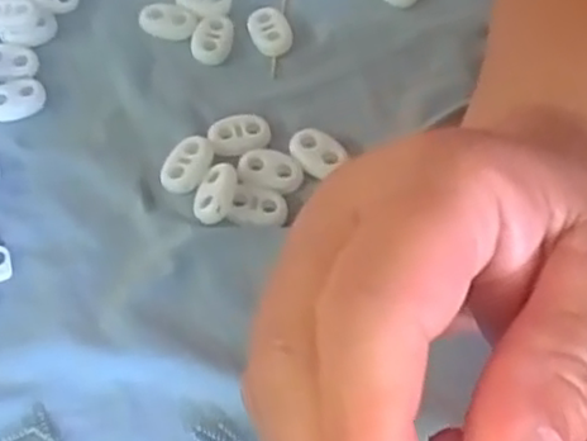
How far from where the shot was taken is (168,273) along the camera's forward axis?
0.26 metres

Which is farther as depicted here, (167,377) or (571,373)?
(167,377)

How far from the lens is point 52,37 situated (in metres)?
0.31

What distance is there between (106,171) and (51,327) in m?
0.06

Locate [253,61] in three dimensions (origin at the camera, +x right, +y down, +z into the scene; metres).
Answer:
(-0.015, -0.061, 0.312)

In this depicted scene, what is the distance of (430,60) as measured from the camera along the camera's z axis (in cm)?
31.2

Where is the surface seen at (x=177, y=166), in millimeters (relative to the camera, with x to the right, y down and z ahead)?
(-40, -19, 279)

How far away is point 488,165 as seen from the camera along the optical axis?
16.0 cm

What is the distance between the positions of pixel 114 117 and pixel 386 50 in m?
0.11

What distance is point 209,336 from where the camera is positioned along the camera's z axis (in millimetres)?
254

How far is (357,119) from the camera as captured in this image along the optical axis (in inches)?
11.81

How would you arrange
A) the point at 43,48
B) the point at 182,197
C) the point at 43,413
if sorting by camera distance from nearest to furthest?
the point at 43,413 → the point at 182,197 → the point at 43,48

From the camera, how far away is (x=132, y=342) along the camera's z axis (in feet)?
0.82

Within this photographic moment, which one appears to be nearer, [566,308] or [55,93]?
[566,308]

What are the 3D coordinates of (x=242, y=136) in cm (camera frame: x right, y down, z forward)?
(-1.8, -3.0, 28.8)

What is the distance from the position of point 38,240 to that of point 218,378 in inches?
3.11

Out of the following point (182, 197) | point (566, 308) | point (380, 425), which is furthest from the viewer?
point (182, 197)

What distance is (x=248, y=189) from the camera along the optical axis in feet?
0.91

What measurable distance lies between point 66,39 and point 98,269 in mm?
101

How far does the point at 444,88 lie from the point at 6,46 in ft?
0.55

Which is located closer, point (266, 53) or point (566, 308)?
point (566, 308)

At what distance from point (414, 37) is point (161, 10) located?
3.90 inches

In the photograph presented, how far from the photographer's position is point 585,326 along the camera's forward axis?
155 millimetres
